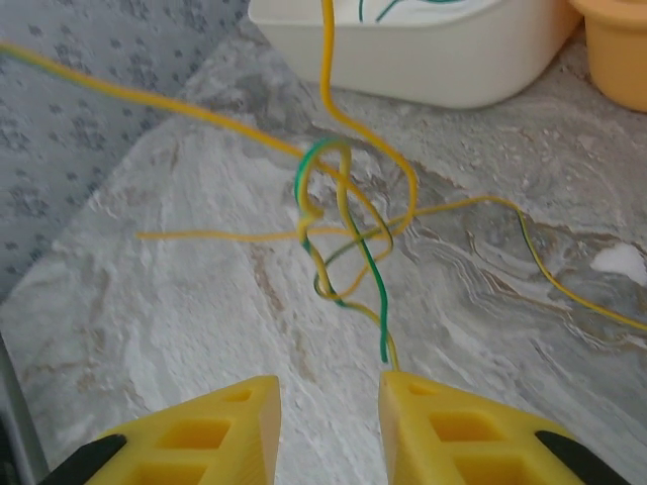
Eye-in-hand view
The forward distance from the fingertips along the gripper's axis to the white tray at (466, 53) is 17.2 cm.
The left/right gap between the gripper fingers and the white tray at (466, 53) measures 7.8 cm to the right.
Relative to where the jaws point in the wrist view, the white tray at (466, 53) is 7.5 cm up.
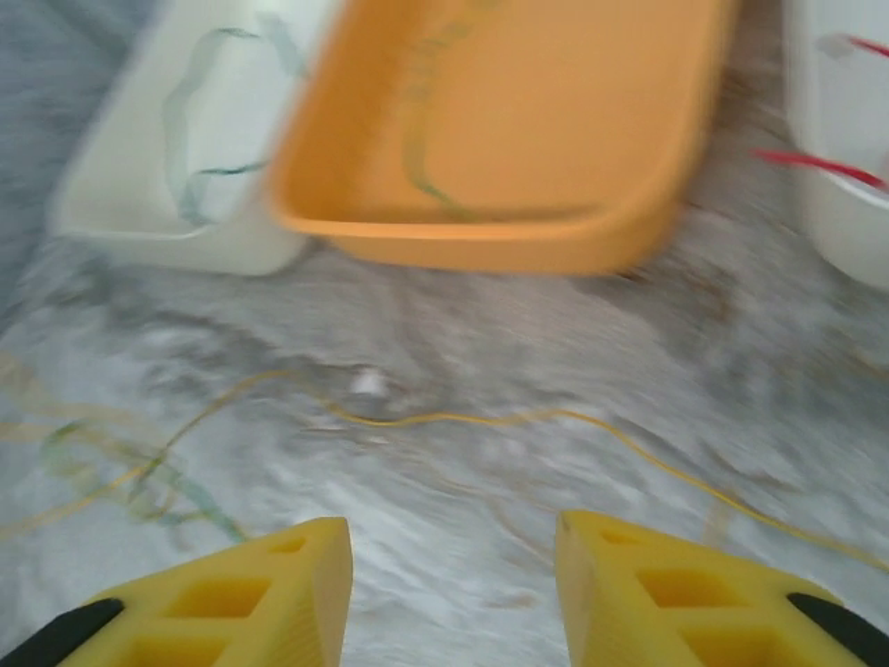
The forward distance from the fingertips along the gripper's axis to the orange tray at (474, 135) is 32.0 cm.
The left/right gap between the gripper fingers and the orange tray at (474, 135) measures 1.9 cm to the right.
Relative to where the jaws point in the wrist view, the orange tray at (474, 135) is 3.7 cm up.
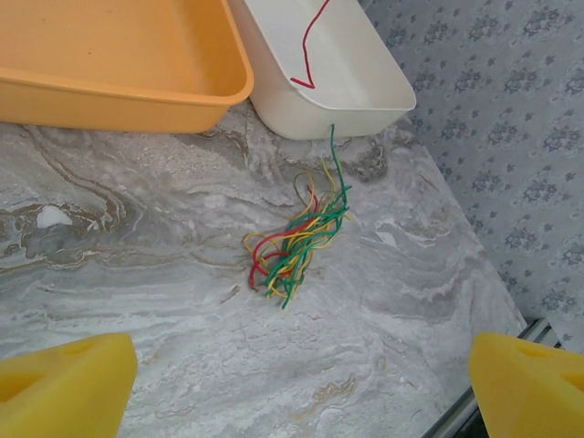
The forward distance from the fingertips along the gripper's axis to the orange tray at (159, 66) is 33.9 cm.
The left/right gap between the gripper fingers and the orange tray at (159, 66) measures 15.1 cm to the left.
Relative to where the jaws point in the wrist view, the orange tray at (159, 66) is 5.6 cm up.
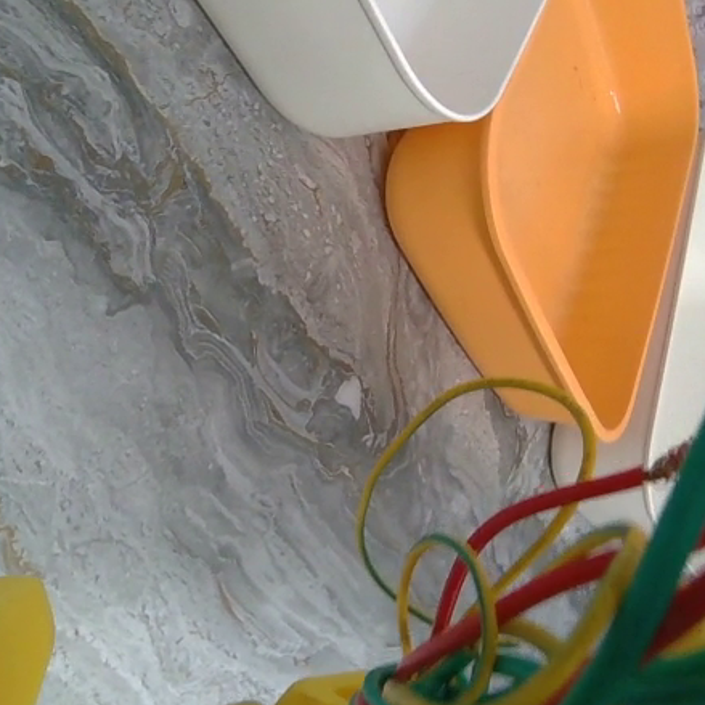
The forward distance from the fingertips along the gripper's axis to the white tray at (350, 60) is 17.1 cm.
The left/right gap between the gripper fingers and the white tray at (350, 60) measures 0.7 cm to the right.
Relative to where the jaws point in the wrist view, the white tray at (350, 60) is 7.6 cm up.
